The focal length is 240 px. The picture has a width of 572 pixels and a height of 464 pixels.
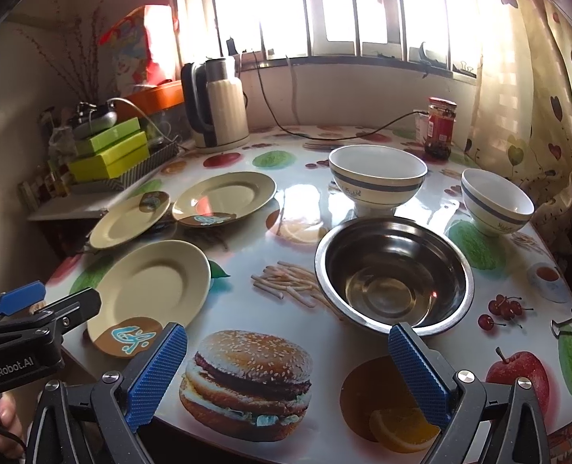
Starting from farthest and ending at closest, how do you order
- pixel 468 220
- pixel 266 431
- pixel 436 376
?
pixel 468 220, pixel 266 431, pixel 436 376

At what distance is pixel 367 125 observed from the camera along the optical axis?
0.663 m

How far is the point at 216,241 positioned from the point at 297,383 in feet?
0.600

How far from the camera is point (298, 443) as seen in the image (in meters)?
0.106

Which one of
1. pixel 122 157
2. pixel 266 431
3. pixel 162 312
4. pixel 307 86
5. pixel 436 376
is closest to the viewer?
pixel 436 376

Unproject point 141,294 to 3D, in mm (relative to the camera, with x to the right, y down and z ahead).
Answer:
(-149, 61, 213)

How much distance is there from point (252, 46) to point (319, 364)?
829 mm

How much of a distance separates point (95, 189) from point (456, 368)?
0.784 m

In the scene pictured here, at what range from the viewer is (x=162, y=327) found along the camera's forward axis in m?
0.178

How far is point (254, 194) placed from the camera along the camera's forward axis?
335 mm

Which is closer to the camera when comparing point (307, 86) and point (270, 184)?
point (270, 184)

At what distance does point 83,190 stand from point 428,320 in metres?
0.832

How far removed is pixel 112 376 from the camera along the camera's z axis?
5.7 centimetres

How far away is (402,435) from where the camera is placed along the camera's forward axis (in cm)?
9.9

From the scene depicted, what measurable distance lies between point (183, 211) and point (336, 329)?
246mm

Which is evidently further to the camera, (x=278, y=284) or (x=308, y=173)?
(x=308, y=173)

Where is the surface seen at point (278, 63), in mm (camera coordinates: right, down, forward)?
(-22, -511, 610)

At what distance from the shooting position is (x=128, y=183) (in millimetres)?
483

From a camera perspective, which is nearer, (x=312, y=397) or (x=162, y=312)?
(x=312, y=397)

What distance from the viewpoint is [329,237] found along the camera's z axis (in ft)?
0.656

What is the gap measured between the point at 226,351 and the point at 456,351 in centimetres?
18.0

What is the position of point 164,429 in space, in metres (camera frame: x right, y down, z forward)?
(-0.088, 0.139, 0.114)

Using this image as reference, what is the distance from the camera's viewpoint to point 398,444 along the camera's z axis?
0.094 meters
